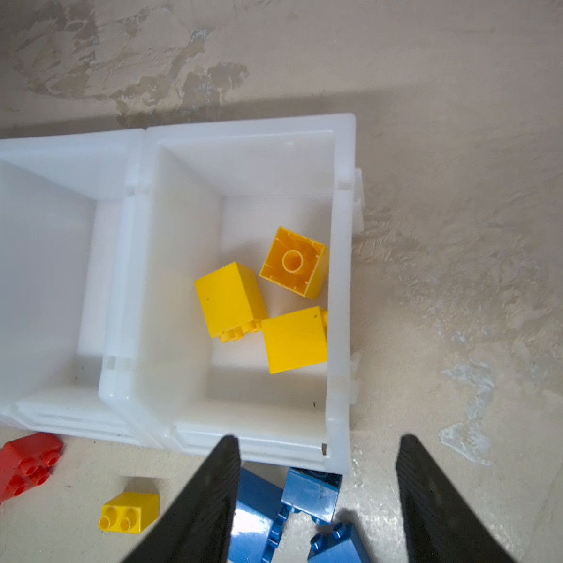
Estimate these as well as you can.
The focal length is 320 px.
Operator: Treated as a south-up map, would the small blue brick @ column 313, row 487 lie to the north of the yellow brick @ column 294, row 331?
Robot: Yes
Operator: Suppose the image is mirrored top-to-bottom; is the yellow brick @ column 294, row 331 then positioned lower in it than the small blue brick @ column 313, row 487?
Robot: Yes
